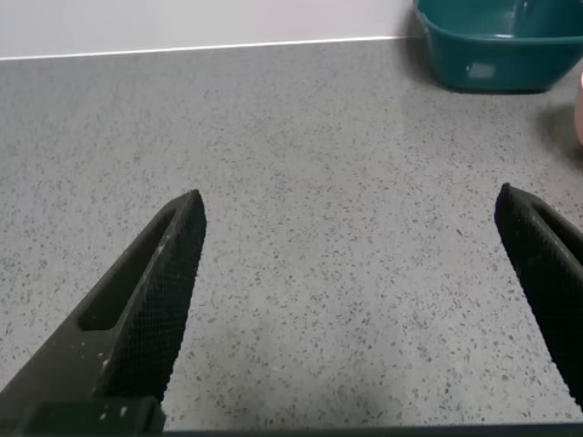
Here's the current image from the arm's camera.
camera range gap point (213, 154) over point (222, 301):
13 centimetres.
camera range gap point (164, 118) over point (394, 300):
20 centimetres.
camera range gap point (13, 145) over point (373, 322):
19 centimetres.
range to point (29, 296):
32 centimetres.
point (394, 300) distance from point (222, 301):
13 centimetres.
